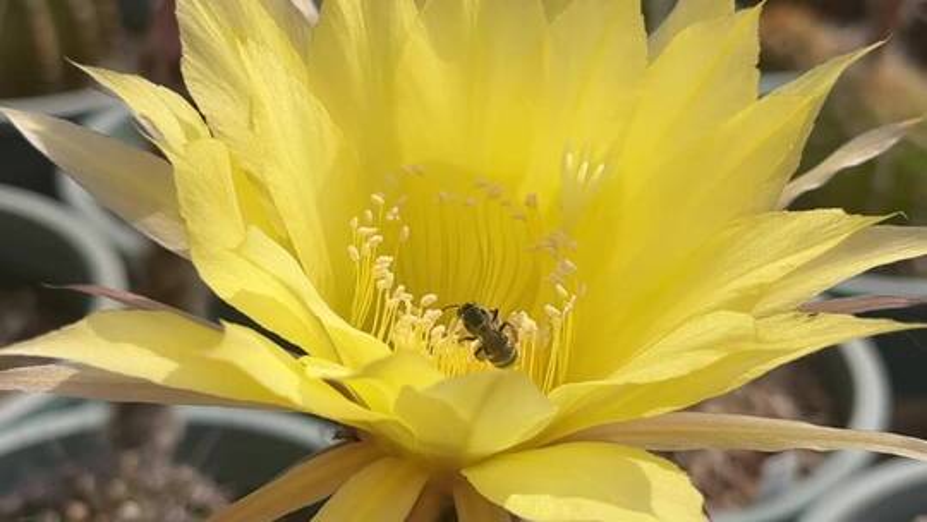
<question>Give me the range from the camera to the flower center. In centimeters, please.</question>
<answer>33.6 centimeters</answer>
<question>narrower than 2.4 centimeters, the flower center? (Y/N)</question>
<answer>N</answer>
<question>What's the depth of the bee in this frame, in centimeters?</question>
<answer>31.0 centimeters</answer>
